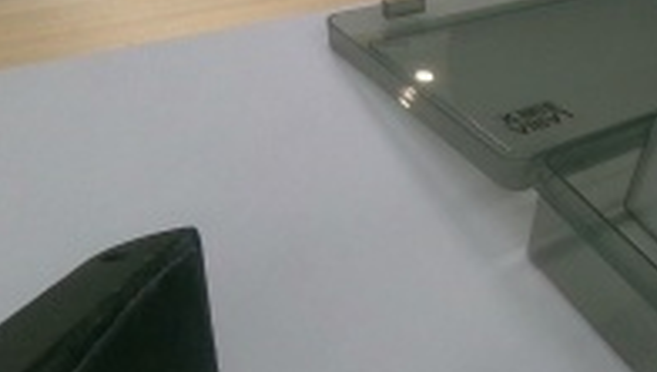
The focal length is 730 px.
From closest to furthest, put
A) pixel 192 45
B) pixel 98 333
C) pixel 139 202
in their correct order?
pixel 98 333 < pixel 139 202 < pixel 192 45

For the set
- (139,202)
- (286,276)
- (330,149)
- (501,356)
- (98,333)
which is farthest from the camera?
(330,149)

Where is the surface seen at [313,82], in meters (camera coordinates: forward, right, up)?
(0.301, -0.005, 0.042)

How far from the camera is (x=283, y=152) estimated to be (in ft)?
0.886

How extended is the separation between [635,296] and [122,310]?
0.511 ft

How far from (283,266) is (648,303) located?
0.110m

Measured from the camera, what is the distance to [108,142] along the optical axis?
27.3 cm

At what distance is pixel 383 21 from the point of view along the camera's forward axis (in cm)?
32.4

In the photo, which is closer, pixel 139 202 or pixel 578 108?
pixel 139 202

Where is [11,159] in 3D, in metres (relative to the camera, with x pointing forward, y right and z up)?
(0.265, -0.101, 0.008)

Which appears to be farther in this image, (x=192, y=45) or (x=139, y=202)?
(x=192, y=45)

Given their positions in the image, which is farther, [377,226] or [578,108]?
[578,108]

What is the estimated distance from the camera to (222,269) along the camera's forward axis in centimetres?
22.9

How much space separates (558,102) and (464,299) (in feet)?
0.340

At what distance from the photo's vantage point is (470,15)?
1.058ft

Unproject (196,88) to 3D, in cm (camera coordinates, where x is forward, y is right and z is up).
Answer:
(29.7, -4.9, 3.7)

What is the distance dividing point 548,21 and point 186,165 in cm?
17.6

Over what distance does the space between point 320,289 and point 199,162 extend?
0.231 feet

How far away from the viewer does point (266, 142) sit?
27.4 centimetres

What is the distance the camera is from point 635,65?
30.5 cm

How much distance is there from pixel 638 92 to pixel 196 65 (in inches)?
7.16

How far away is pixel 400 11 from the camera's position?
12.86 inches

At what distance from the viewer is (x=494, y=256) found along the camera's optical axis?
0.762 feet
